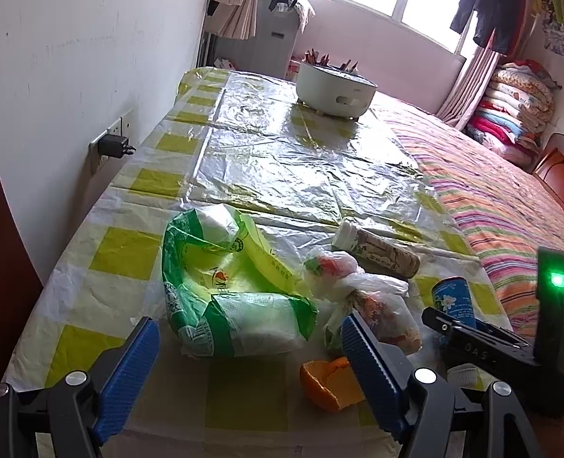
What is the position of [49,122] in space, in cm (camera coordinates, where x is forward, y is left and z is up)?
(36.4, 39.5, 19.2)

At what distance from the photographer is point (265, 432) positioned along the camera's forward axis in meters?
0.16

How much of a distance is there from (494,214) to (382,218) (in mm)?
422

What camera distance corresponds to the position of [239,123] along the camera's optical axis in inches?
20.57

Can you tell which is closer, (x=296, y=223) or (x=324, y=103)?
(x=296, y=223)

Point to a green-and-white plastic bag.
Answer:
(232,294)

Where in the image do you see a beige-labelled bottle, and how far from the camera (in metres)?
(380, 249), 0.308 metres

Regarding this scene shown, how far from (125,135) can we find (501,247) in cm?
99.2

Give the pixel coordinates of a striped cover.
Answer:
[513,213]

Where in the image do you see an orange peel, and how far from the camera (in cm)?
(329, 382), 17.5 cm

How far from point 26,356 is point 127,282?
0.11 m

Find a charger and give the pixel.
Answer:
(115, 146)

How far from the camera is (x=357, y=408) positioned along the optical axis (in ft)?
0.62

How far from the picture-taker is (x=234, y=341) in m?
0.15

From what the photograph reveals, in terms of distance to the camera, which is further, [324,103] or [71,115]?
[324,103]

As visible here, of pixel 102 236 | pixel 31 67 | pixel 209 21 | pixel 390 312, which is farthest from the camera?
pixel 209 21

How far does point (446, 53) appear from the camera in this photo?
2268mm

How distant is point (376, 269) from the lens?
319mm

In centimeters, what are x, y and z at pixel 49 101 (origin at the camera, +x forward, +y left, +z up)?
(34.3, 38.3, 22.5)

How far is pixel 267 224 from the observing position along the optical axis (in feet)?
1.06

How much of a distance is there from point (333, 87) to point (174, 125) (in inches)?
16.10

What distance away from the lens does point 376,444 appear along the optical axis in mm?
168
